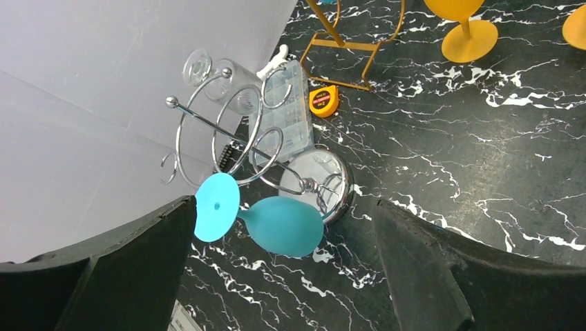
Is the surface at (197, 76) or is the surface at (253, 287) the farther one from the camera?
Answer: the surface at (253, 287)
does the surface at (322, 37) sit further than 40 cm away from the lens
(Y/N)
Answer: Y
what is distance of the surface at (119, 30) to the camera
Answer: 51.0 cm
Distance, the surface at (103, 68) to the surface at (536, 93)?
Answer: 66.0 cm
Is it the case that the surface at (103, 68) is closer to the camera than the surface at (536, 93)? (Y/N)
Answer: N
